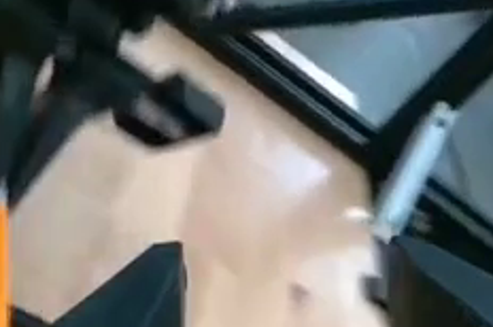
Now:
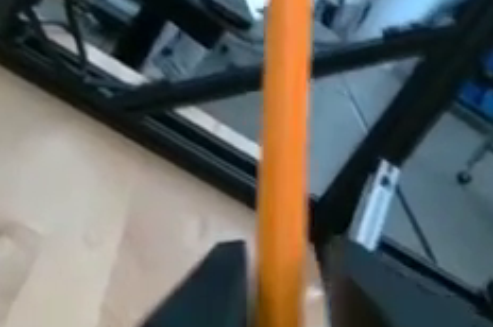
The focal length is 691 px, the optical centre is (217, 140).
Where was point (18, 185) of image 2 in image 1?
hidden
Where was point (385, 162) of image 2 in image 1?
[443, 104]
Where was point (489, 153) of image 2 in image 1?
out of view
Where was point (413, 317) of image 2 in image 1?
on the gripper
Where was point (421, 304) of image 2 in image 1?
on the gripper
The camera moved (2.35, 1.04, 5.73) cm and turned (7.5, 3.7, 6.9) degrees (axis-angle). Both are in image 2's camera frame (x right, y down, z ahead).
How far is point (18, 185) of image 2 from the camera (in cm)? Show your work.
In image 1: hidden, so can't triangulate
Depth by eye ≈ 45.8 cm
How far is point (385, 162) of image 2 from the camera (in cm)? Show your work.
In image 1: (443, 104)
Lens distortion: small
With the camera's turn undone = (443, 104) rotated by (-7.5, -3.7, -6.9) degrees = (394, 170)
Shift in x = 394 - 385 = 9 px, too small to triangulate
Depth by eye ≈ 63.0 cm
